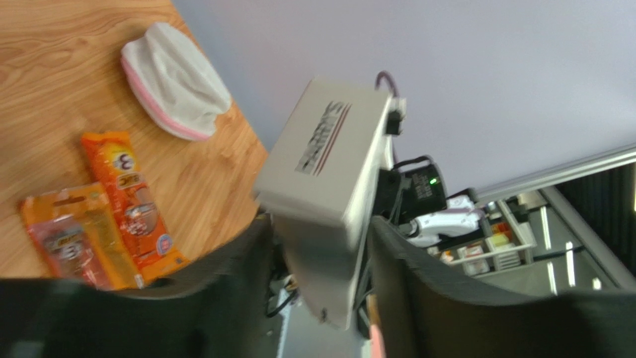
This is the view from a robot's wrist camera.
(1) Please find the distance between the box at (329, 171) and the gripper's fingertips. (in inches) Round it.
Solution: Distance is 2 inches.
